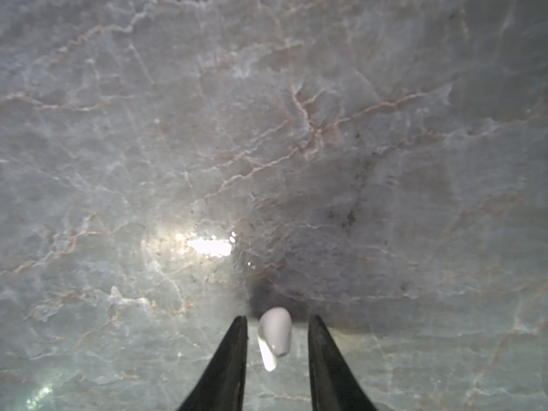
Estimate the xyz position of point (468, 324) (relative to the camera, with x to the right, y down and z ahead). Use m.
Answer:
(0.081, 0.046, 0.097)

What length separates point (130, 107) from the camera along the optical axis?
0.082 metres

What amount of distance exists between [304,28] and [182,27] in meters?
0.039

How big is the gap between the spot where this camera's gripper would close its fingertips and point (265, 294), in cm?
1.3

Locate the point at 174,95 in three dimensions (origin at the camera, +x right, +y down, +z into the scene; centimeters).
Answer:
(-3.5, -3.6, 7.9)

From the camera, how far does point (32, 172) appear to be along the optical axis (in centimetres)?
9.3

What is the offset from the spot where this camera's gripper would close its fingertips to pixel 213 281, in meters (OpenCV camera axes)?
(-0.026, -0.017, 0.005)

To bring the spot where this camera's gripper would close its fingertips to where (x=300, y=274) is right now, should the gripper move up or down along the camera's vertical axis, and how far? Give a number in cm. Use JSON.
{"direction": "up", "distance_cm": 2.1}

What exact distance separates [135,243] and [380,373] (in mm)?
123

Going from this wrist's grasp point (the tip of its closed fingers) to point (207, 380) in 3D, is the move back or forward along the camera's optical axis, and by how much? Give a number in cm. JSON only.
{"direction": "back", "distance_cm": 3.2}

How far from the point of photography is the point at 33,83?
82 mm

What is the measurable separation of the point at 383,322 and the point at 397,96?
85 mm

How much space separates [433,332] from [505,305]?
0.029 meters

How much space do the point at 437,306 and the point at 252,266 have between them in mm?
78

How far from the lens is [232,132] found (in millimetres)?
81

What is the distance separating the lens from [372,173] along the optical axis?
8.1 cm

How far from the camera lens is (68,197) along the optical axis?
9.5cm

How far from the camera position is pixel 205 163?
3.37 inches

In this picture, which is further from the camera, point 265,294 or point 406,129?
point 265,294

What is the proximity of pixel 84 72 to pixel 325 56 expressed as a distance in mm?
83

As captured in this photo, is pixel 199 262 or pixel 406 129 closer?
pixel 406 129

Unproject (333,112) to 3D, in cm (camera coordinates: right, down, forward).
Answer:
(2.0, -2.9, 7.7)

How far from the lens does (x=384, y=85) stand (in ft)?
0.239

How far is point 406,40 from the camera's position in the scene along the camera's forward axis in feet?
0.225

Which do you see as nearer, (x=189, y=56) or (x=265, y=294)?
(x=189, y=56)
